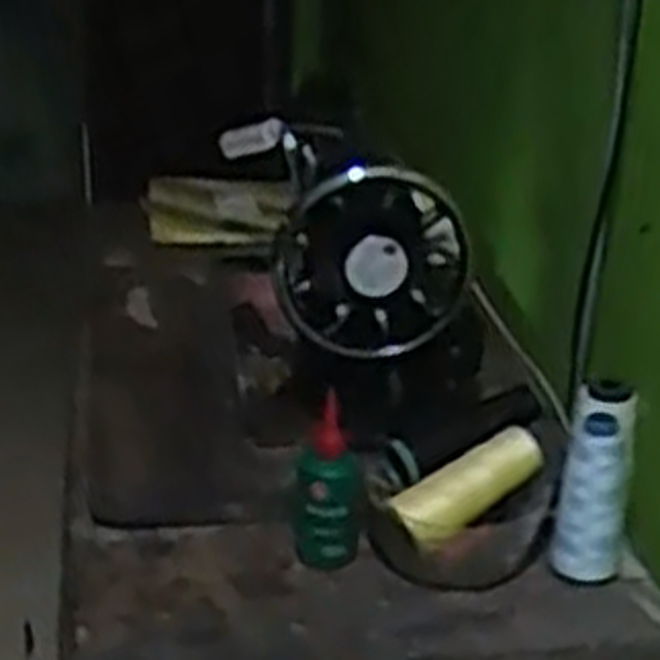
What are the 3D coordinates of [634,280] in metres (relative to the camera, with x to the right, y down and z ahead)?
(0.218, -0.035, 1.039)

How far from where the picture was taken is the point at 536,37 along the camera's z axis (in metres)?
1.23

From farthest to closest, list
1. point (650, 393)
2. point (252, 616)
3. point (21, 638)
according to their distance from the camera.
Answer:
point (21, 638) → point (650, 393) → point (252, 616)

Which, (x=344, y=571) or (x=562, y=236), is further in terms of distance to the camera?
(x=562, y=236)

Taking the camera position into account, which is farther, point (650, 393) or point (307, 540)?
point (650, 393)

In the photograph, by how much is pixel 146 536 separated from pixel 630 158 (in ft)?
1.40

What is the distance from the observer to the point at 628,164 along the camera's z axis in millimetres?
1031

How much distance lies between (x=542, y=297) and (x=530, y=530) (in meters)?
0.53

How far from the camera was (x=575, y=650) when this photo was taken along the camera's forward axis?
0.88 meters

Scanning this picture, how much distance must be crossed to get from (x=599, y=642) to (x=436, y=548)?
4.64 inches

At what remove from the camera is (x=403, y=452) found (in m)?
0.92

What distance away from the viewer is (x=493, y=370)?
3.556ft

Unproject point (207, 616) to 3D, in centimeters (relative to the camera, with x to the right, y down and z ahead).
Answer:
(-7.5, 17.4, 88.0)

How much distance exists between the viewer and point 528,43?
1.25 meters

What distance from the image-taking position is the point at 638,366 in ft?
3.40

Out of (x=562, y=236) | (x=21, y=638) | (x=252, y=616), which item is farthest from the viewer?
(x=21, y=638)

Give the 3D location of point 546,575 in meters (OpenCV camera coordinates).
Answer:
(0.140, 0.158, 0.923)

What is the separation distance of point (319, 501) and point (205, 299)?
39.5cm

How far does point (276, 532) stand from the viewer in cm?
93.4

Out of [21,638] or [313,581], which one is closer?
[313,581]

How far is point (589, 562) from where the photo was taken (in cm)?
92.0

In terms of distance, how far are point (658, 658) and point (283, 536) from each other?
0.25m

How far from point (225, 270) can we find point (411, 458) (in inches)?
17.67
